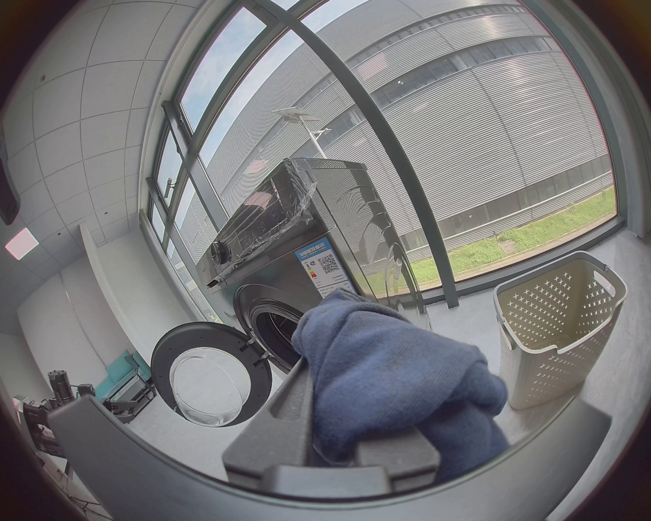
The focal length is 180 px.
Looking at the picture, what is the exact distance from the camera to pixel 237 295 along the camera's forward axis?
1.542ft

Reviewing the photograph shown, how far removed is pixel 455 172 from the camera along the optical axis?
0.678 meters

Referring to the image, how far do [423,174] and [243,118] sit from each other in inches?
50.68

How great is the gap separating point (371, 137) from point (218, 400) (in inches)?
51.45

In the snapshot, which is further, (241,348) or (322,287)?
(241,348)

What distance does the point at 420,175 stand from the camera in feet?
2.493

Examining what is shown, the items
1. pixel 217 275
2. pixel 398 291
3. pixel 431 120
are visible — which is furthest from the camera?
pixel 431 120

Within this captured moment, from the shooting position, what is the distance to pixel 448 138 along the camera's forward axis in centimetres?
61.7

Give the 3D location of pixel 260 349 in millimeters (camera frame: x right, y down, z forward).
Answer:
(-238, 330, 581)

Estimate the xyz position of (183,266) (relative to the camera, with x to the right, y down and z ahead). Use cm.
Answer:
(-250.2, 12.1, 258.5)

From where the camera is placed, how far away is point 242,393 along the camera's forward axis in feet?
1.583

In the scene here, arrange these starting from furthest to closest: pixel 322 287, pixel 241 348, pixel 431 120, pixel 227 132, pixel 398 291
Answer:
pixel 227 132 → pixel 431 120 → pixel 241 348 → pixel 398 291 → pixel 322 287

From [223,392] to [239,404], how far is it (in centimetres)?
6.8

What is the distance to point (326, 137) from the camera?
85.3cm

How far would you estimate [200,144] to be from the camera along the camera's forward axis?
4.259ft

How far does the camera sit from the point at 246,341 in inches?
21.68

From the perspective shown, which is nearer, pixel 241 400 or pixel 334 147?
pixel 241 400

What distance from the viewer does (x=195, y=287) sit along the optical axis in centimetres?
264.3

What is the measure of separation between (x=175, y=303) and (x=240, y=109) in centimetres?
370.4

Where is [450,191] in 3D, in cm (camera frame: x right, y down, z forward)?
(61.9, -33.9, 72.9)

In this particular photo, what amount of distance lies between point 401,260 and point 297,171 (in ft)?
1.263

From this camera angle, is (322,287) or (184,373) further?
(184,373)

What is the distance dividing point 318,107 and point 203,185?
127.5cm
